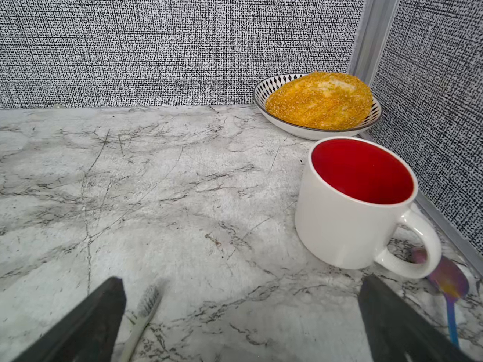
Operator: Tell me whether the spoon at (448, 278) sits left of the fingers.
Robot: no
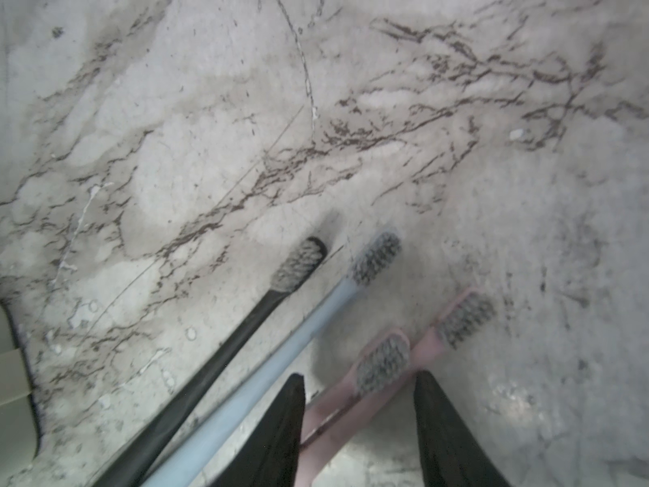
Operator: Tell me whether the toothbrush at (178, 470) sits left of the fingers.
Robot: yes
